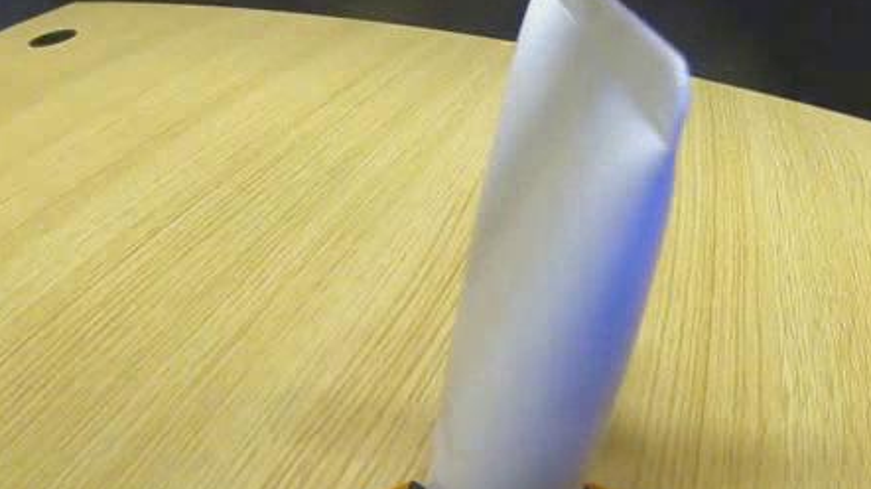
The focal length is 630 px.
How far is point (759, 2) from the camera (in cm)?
40.8
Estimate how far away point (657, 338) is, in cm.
24.1
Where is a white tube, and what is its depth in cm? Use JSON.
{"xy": [594, 101], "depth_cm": 8.9}
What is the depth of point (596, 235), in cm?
9.2
